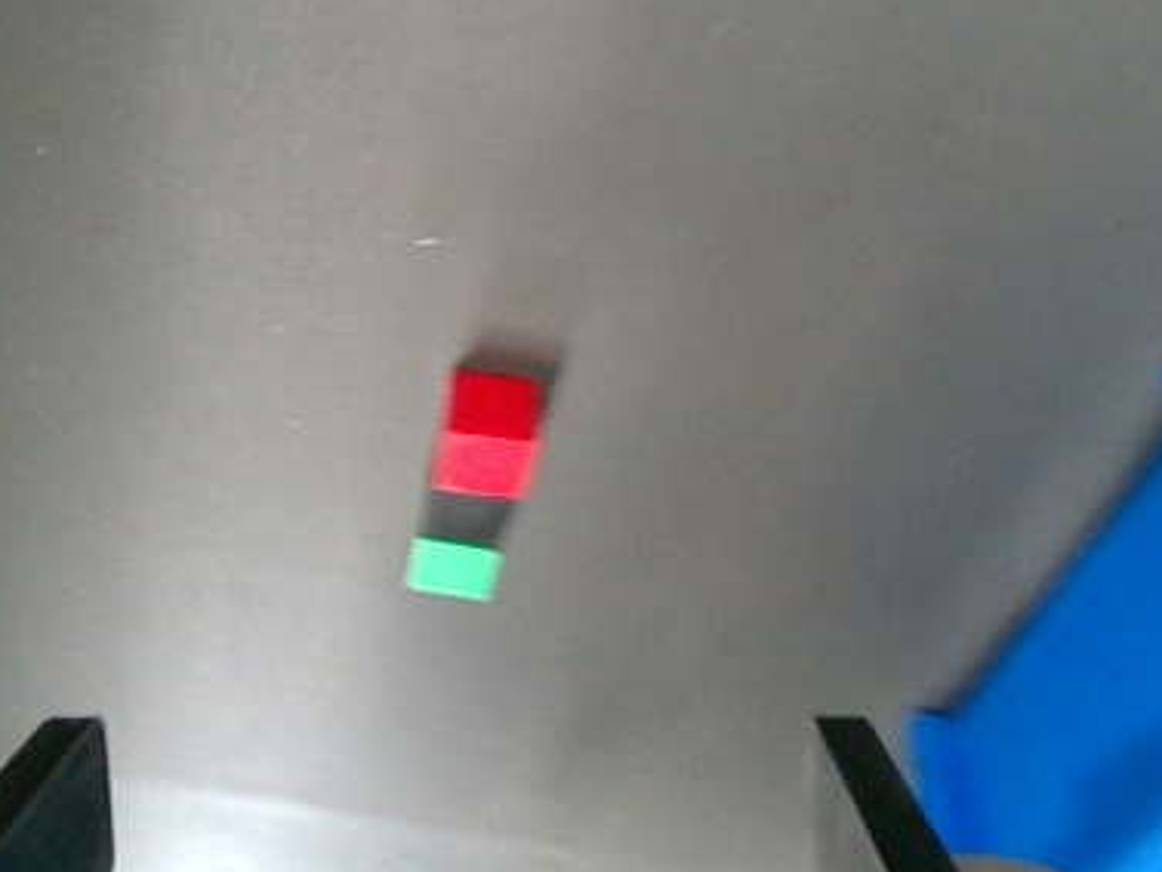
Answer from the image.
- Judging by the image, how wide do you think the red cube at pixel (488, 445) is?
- 0.037 m
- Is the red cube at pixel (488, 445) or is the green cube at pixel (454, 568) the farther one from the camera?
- the green cube
